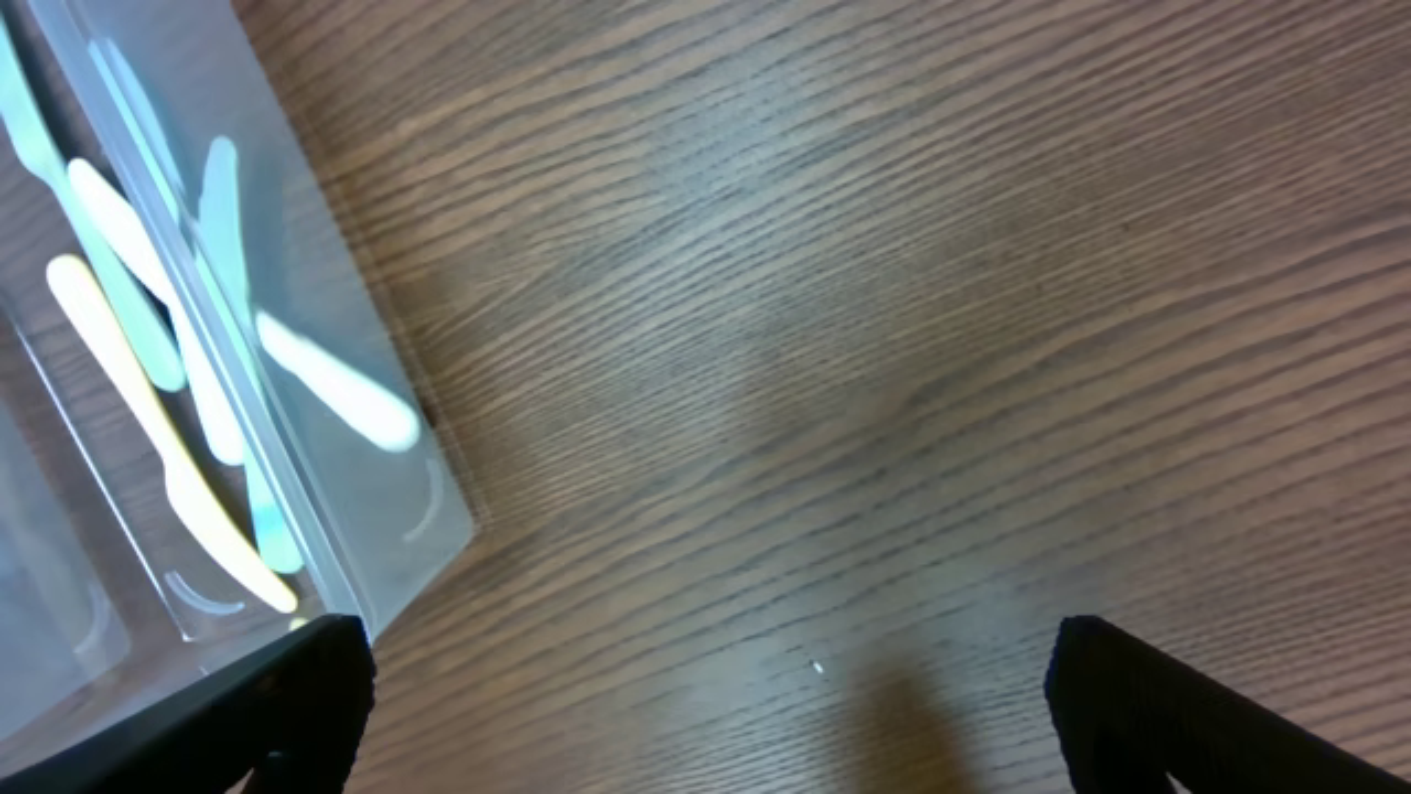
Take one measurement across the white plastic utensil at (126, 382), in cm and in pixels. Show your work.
Actual size ≈ 16.8 cm
Endpoints: (50, 262), (265, 601)
Size in pixels = √((265 − 50)² + (601 − 262)²) = 401 px
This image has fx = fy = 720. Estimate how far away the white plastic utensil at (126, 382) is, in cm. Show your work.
Depth = focal length × actual size / size in pixels = 720 × 16.8 / 401 = 30.2 cm
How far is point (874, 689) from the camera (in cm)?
28.0
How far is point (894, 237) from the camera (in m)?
0.252
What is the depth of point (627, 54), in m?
0.255
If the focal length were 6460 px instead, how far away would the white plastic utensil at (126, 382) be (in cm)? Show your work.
Depth = focal length × actual size / size in pixels = 6460 × 16.8 / 401 = 270.6 cm
